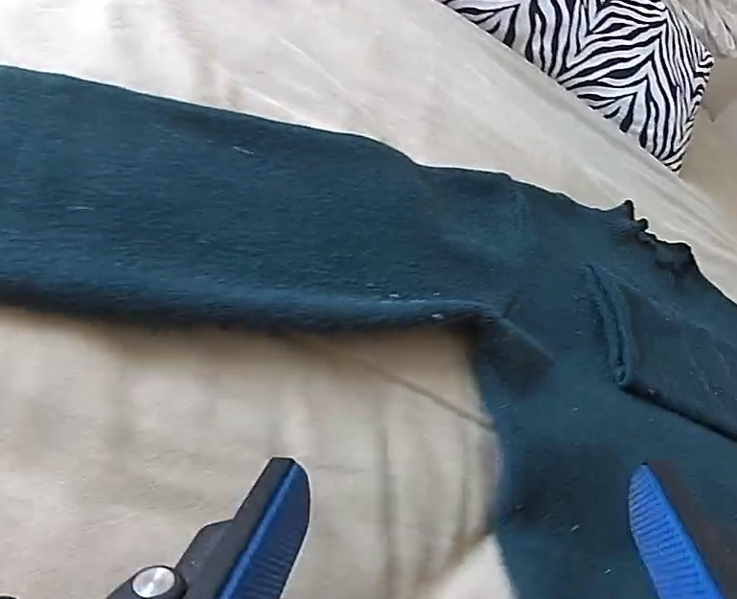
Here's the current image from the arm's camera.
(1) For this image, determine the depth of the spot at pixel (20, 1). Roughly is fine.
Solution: 25 cm, roughly.
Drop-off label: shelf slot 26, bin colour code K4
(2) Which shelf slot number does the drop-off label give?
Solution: Slot 26
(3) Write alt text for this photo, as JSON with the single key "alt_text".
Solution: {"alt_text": "Gripper fingers reaching over a dark teal garment laid on pale fabric, with a black-and-white striped cushion in the corner"}
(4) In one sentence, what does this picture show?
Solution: A dark teal sweater lies spread out on a cream-coloured fabric surface, with a zebra-print cushion behind it and two blue-and-black gripper fingers in the foreground.
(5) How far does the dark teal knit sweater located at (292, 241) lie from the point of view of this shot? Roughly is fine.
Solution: 24 cm from the camera.
